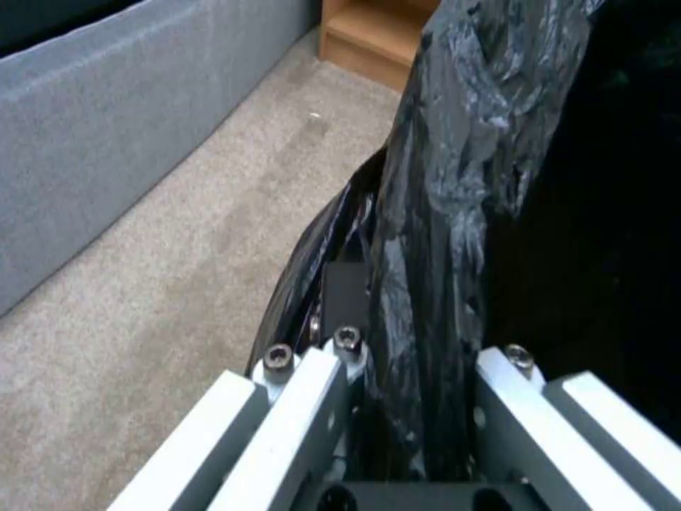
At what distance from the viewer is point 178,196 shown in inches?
20.97

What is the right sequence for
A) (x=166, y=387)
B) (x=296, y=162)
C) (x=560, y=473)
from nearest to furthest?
(x=560, y=473)
(x=166, y=387)
(x=296, y=162)

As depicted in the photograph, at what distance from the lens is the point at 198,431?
7.1cm

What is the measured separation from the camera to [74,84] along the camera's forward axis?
1.246 ft

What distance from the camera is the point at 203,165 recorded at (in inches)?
22.85

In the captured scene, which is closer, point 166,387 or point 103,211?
point 166,387

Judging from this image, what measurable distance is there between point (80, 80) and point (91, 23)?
0.056m

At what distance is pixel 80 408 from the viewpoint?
0.350m

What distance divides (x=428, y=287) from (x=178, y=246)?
0.467 metres

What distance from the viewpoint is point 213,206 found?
1.756 ft

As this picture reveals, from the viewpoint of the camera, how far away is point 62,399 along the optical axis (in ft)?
1.155

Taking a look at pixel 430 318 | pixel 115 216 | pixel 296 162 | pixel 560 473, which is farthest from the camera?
pixel 296 162

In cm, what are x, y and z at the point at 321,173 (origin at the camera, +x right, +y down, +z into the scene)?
(-3.1, -10.9, 62.3)

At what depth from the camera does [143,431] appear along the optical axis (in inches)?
13.80

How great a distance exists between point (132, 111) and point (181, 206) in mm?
116

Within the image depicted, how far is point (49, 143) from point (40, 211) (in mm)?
59

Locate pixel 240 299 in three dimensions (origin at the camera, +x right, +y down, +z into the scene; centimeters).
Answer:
(-12.9, 4.4, 45.5)

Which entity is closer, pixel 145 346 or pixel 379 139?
pixel 145 346

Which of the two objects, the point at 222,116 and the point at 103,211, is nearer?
the point at 103,211

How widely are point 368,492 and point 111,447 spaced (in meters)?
0.375

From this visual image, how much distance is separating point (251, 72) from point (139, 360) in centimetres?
48.3

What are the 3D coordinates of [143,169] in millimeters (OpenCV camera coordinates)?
(-284, -92, 500)

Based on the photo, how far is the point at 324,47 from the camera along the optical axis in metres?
0.851
